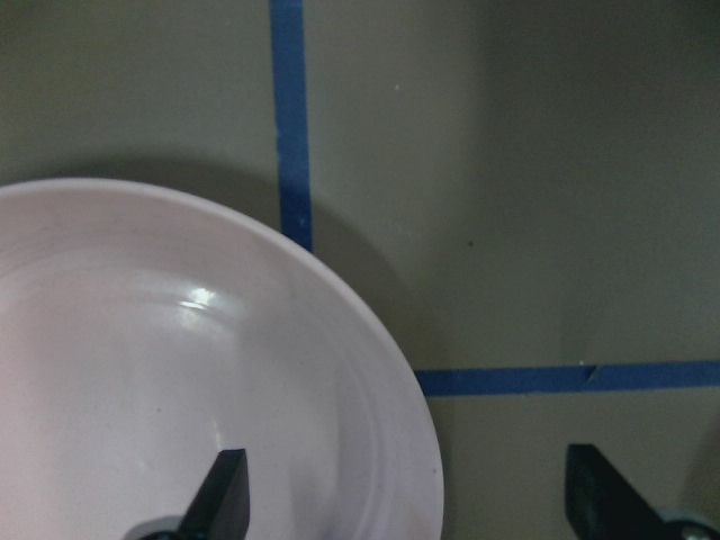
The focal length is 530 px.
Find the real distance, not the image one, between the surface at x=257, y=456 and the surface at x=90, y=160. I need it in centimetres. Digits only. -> 11.9
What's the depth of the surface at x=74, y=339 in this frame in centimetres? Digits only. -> 18.5
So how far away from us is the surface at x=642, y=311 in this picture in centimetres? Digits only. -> 18.7
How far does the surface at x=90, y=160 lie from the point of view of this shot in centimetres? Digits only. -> 17.0
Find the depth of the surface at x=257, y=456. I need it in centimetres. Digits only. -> 19.7
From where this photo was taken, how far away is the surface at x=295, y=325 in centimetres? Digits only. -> 18.2
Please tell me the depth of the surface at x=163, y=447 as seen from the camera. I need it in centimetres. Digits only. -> 19.6
